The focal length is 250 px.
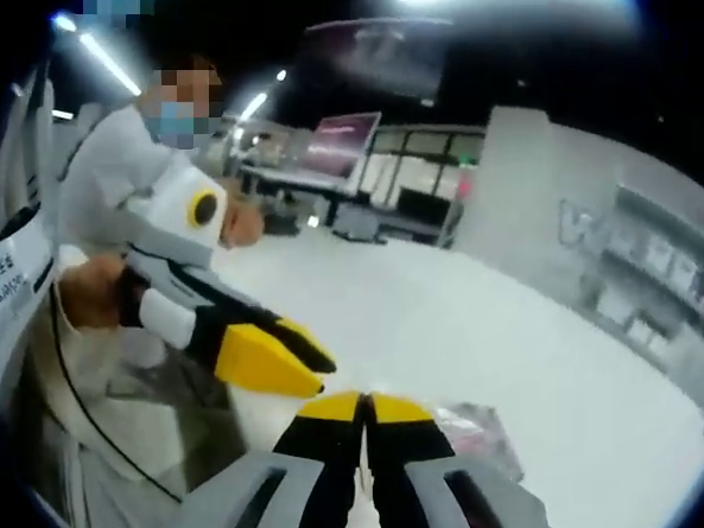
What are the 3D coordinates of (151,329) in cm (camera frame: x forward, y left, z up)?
(9.3, 10.0, -3.1)

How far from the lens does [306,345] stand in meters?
0.148

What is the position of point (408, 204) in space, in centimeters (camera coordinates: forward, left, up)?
(408.6, -95.1, 100.1)

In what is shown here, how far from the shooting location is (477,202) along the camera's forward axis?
262.9cm

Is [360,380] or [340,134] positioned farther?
[340,134]

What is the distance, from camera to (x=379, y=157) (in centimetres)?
491.7

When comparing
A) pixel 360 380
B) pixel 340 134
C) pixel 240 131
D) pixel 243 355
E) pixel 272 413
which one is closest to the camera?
pixel 243 355

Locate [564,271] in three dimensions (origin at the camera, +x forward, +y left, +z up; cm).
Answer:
(190.8, -217.3, -4.0)

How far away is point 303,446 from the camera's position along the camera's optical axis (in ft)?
0.195

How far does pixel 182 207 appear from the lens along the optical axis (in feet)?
0.428

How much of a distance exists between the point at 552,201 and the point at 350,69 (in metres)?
2.540

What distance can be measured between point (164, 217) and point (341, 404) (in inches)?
5.60

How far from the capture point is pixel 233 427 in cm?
10.9

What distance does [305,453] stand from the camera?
0.056 meters

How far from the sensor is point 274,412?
13.0 centimetres

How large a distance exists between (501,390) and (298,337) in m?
0.211

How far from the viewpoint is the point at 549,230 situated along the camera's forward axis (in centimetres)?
205.2

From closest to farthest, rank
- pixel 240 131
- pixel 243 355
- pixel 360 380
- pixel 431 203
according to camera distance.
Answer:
pixel 243 355
pixel 360 380
pixel 431 203
pixel 240 131

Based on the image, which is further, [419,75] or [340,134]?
[340,134]

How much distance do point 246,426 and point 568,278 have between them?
112.88 inches

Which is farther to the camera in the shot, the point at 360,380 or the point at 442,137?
the point at 442,137

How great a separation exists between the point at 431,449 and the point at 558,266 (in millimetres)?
2838

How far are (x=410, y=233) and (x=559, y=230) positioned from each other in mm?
1697
